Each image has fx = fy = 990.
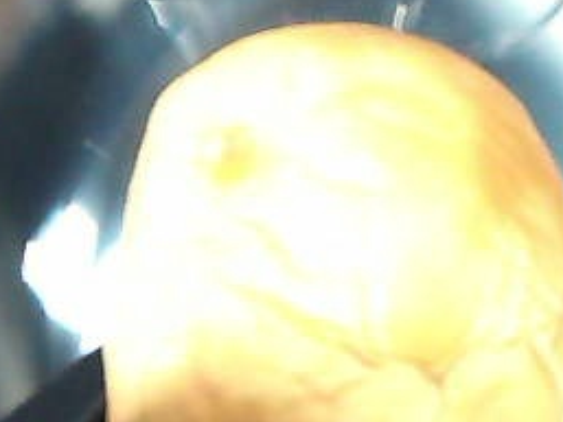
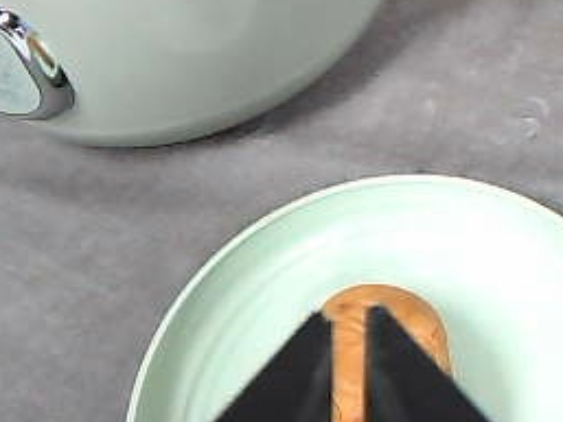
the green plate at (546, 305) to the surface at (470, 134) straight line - 0.097 m
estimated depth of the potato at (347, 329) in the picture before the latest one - 0.083 m
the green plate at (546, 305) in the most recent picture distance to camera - 0.386 m
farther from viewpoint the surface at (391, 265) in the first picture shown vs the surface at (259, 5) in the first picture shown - the surface at (259, 5) in the first picture shown
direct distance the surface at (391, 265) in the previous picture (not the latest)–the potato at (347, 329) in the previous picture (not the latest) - 0.006 m
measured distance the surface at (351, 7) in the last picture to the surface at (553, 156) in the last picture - 0.113 m
